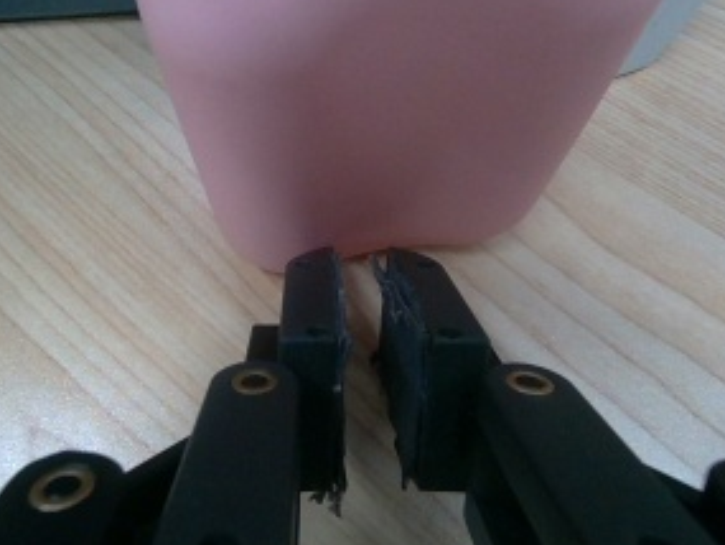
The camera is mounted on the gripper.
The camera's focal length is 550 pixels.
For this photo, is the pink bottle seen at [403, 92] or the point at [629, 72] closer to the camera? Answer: the pink bottle seen at [403, 92]
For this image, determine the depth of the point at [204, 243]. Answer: about 0.122 m
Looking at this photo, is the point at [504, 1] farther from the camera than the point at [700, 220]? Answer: no
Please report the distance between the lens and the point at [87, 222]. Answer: about 0.123 m
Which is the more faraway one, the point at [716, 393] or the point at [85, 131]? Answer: the point at [85, 131]
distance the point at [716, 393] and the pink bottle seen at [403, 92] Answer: about 0.086 m
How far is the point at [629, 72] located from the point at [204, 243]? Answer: about 0.117 m
